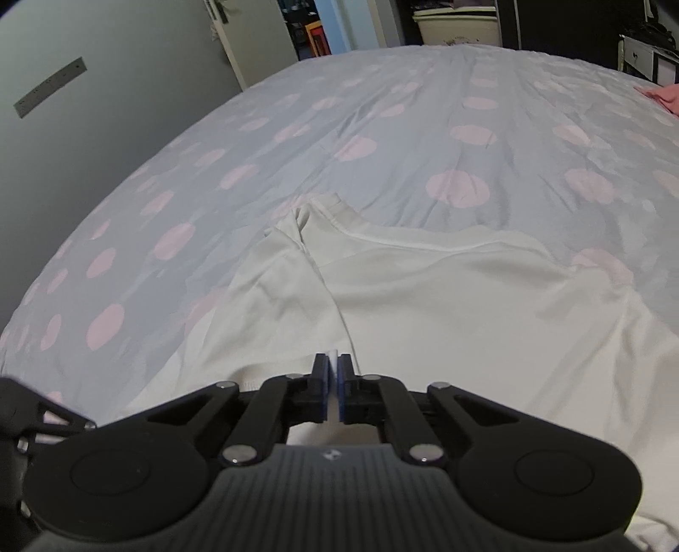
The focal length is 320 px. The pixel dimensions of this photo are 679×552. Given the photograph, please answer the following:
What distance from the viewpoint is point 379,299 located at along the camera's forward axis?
9.83 inches

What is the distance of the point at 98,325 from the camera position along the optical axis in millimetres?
337

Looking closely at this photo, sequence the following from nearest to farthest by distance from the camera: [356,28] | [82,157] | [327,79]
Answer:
[327,79], [82,157], [356,28]

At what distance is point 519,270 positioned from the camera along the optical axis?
0.231 metres

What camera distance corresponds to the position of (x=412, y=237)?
284 mm

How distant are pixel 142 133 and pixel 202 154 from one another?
1.146 m

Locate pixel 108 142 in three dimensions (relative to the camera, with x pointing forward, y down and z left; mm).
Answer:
(1174, -730, 1139)

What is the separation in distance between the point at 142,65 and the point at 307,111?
137.9 cm

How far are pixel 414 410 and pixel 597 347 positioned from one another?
196mm

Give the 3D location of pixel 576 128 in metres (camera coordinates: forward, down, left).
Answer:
(0.354, -0.257, -0.388)

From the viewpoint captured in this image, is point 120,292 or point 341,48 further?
point 341,48

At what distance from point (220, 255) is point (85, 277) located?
0.323m

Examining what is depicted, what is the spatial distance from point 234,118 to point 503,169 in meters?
0.713

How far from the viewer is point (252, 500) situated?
0.148 ft

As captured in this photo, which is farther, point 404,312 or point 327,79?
point 327,79

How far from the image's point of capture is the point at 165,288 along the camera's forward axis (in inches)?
13.33

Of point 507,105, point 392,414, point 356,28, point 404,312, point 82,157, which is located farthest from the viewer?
point 356,28

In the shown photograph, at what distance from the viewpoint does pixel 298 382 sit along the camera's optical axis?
0.099 meters

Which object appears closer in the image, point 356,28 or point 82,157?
point 82,157

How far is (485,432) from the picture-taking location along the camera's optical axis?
0.062 meters

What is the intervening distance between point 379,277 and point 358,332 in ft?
0.179

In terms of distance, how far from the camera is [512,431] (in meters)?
0.062

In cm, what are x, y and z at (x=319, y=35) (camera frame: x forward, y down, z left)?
(276.5, -285.2, 18.5)
